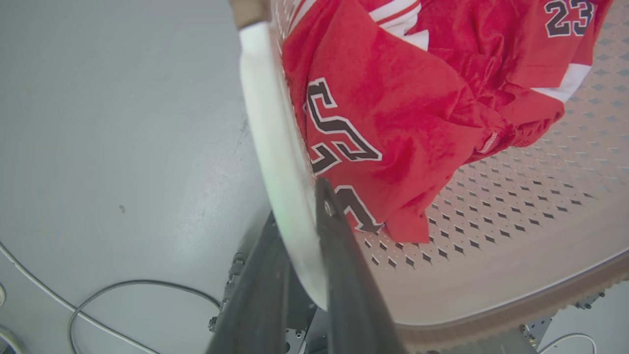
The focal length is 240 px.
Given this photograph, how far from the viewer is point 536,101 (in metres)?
0.20
